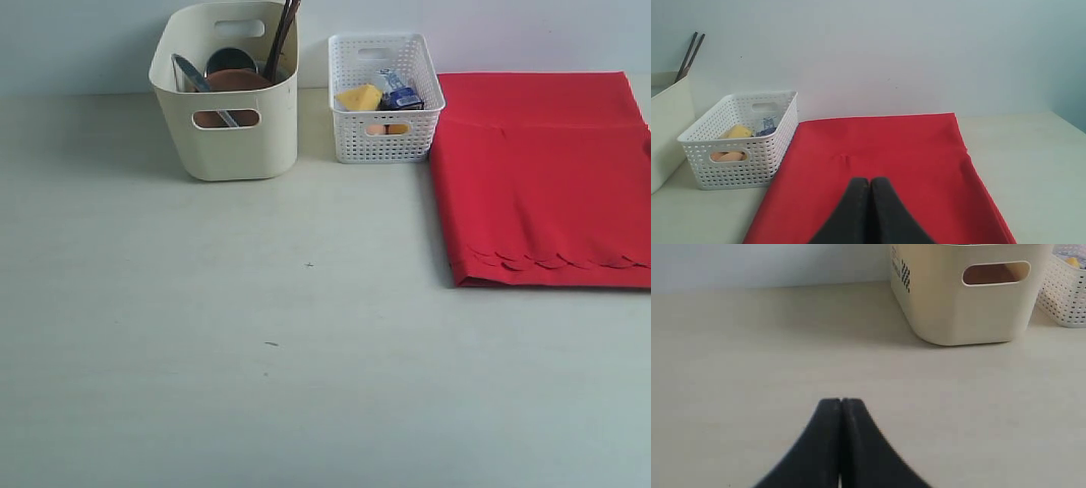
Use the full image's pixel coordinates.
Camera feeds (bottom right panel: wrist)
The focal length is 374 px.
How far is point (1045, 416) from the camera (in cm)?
38.7
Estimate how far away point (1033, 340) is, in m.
0.511
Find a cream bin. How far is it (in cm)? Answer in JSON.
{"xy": [965, 301], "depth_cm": 45.5}
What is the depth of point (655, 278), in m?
0.668
